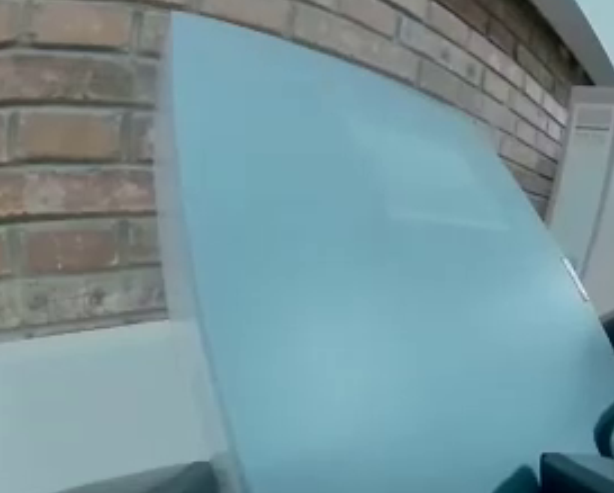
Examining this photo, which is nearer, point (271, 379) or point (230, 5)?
point (271, 379)

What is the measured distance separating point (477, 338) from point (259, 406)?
0.066 m

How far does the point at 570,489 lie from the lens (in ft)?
0.163

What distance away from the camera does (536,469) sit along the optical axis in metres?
0.070

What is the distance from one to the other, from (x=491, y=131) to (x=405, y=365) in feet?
2.524

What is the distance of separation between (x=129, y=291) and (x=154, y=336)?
63 millimetres

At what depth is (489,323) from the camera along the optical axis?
0.310 feet

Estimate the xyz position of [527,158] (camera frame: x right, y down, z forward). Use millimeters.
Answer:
(575, -256, 784)

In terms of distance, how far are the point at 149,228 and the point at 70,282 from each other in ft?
0.355

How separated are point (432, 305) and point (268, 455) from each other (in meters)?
0.060

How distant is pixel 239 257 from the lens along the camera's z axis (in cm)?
9.9

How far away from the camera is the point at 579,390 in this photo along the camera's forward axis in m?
0.091

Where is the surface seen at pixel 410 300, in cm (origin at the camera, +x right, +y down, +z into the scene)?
(2.9, 1.5, 9.1)

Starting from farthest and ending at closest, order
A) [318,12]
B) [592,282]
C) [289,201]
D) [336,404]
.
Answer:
1. [318,12]
2. [592,282]
3. [289,201]
4. [336,404]

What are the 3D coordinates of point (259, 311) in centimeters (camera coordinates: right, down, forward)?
(-1.1, 1.5, 7.9)

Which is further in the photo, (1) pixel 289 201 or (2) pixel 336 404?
(1) pixel 289 201

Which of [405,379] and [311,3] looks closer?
[405,379]

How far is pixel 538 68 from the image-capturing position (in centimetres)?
72.5

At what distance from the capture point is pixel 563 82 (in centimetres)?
80.6

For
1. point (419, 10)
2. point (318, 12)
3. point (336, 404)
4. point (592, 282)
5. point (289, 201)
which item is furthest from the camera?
point (419, 10)

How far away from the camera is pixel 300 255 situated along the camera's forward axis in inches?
3.38

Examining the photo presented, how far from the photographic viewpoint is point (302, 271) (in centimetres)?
8.3

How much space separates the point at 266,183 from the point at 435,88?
0.594 meters
